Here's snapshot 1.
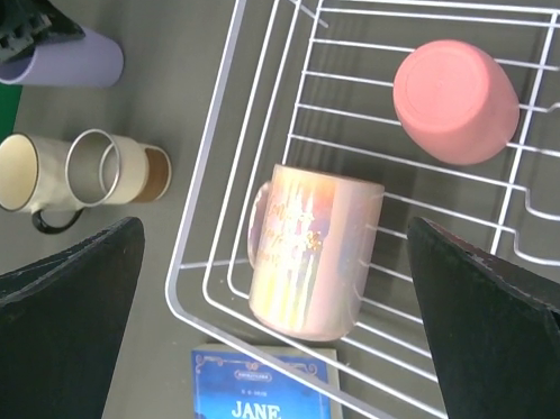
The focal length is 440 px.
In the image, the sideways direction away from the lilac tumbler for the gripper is right.
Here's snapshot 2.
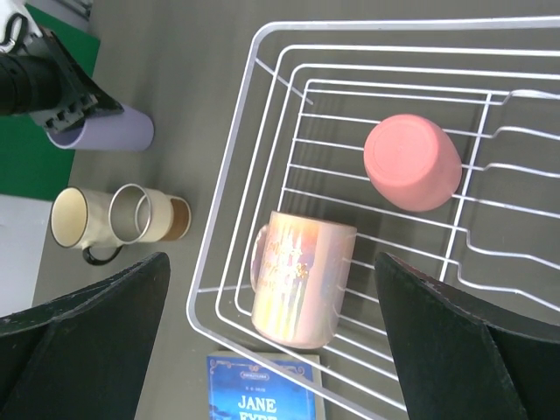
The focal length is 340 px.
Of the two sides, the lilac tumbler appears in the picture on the left.
